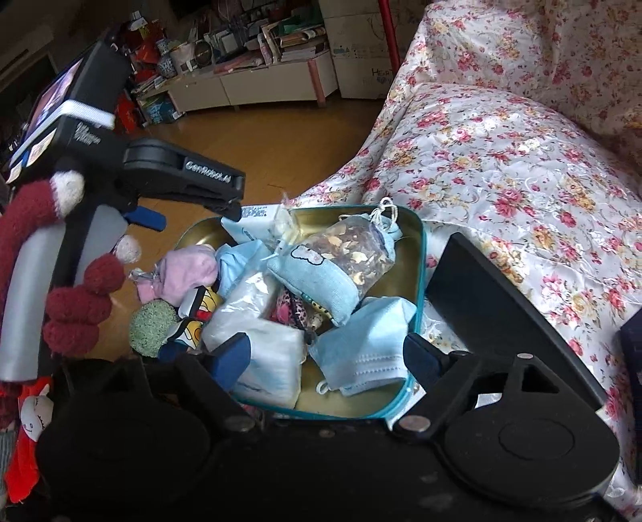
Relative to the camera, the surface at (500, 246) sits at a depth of 24.2 centimetres.
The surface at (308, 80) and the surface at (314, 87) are 5.0 centimetres apart.
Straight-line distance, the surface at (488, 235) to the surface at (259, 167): 110.8 centimetres.
